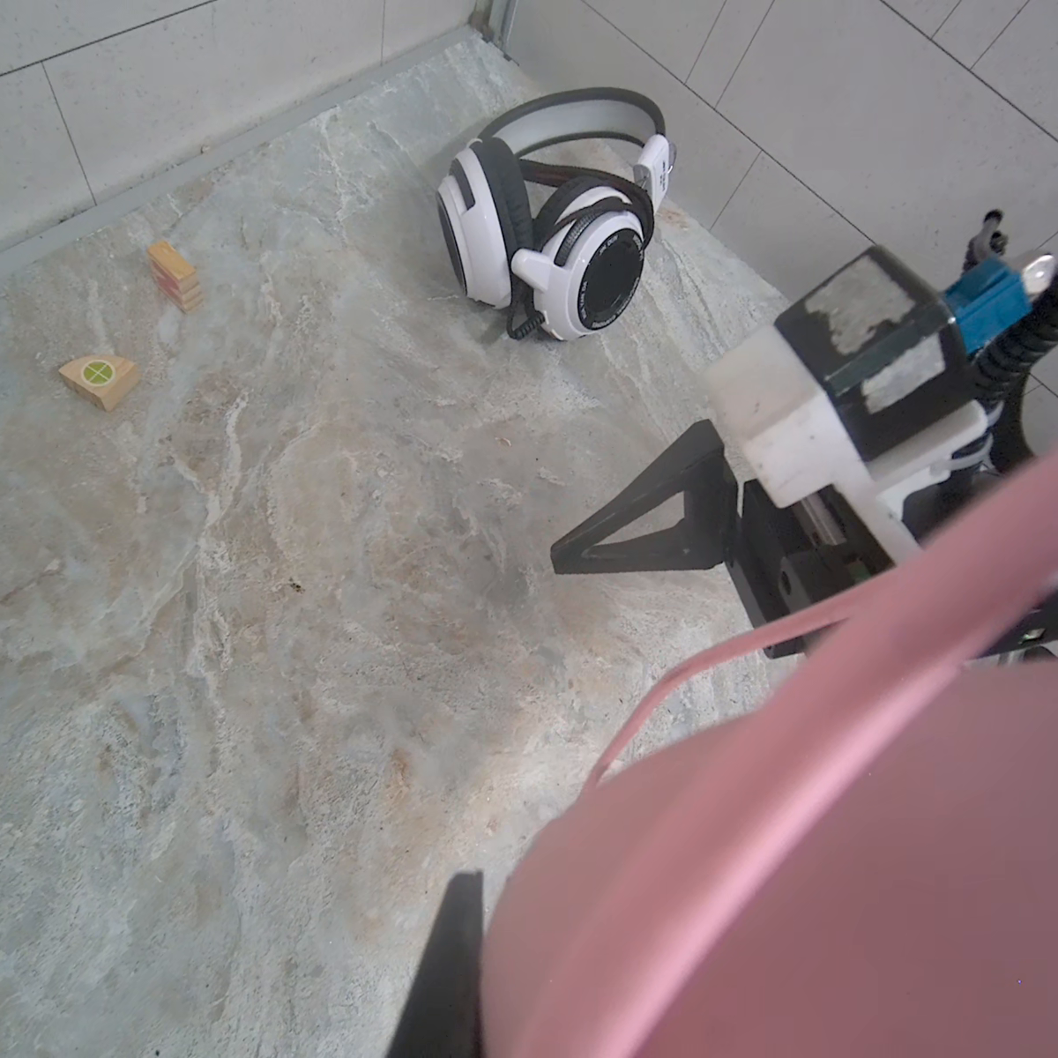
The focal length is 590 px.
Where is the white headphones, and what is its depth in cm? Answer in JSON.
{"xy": [567, 258], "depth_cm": 40.6}
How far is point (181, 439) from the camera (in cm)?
37.2
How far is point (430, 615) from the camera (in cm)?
37.3
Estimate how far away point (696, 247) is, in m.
0.570
